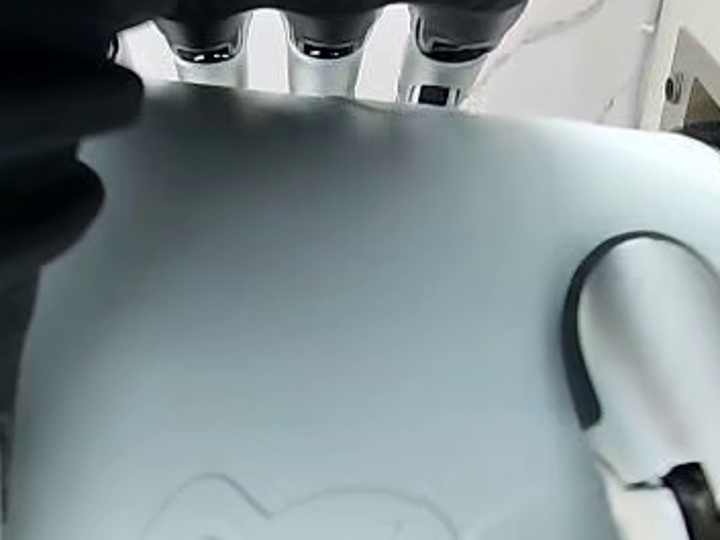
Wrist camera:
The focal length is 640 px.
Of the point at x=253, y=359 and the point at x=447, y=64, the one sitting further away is the point at x=447, y=64.
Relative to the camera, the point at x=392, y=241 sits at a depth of 103 mm.
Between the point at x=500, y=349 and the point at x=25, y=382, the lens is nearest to the point at x=25, y=382.
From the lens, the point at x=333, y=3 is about 85 mm away.
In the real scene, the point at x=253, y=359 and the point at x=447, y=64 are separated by 77 mm, point to point.
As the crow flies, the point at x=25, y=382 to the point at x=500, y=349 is 72 mm.
